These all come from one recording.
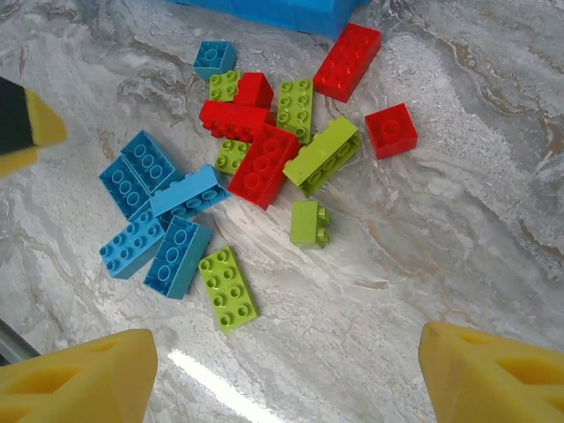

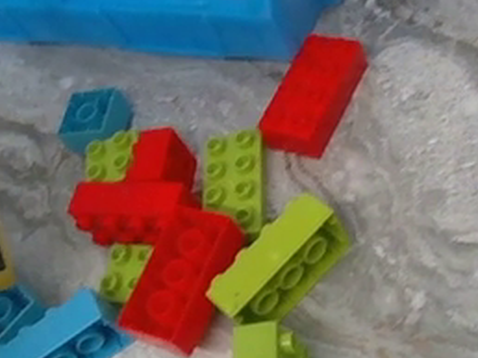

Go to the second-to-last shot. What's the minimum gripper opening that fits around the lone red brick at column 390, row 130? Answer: 3.3cm wide.
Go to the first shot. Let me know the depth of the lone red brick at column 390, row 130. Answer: The camera is 26.3cm from the lone red brick at column 390, row 130.
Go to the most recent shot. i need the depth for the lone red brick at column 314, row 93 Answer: Estimated at 36.6cm.
